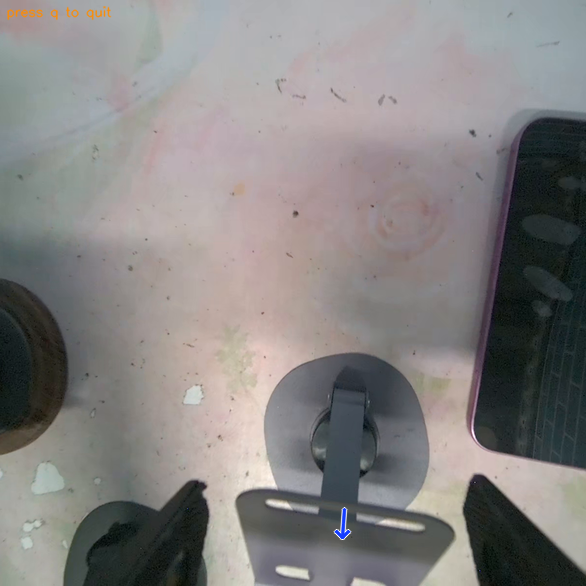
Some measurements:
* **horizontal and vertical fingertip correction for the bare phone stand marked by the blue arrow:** 4 mm right, then 7 mm down.
